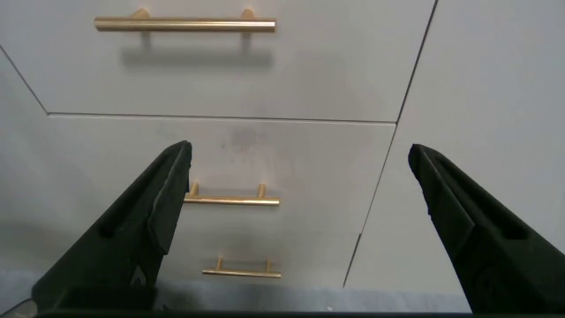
Pixel <100, 181> and pixel <365, 123>: distance (centimetres)?
40.5
Give me the range from the camera to pixel <415, 121>. Give it in centimetres.
37.1
Distance between pixel <257, 124> and pixel <415, 121> please
Give it in centimetres.
20.3
Ranking pixel <257, 124> and pixel <175, 49> by distance from the camera, which comes out farther?
pixel <257, 124>
